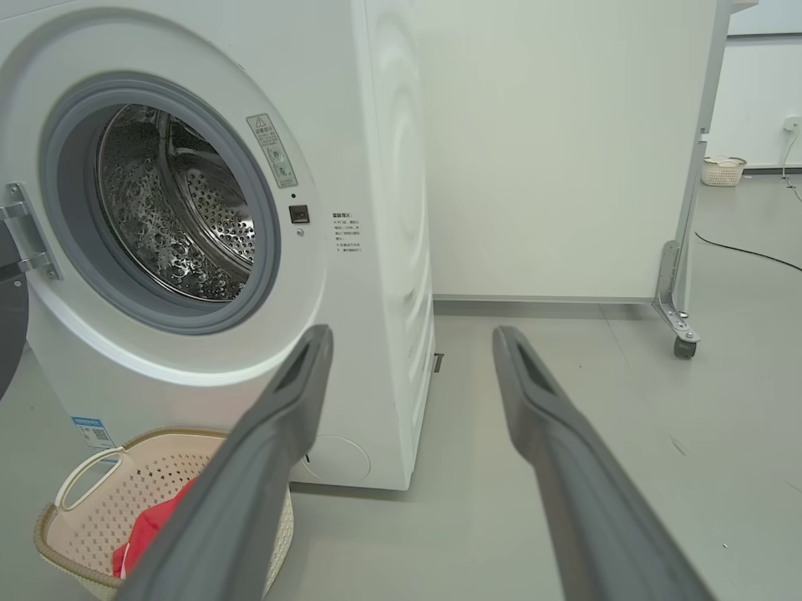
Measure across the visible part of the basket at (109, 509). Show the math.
Physical size ~ 22.9 cm
Edges: (66, 571), (166, 429)
Size in the image = sqrt((166 - 66)**2 + (571 - 429)**2) = 174 px
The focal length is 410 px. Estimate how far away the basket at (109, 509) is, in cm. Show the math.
Depth = focal length * physical size / size in the image = 410 * 22.9 / 174 = 54.0 cm
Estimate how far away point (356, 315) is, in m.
0.505
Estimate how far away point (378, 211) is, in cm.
45.0
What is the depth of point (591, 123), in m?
0.899
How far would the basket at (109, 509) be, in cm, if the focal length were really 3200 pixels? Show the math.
Depth = focal length * physical size / size in the image = 3200 * 22.9 / 174 = 421.1 cm
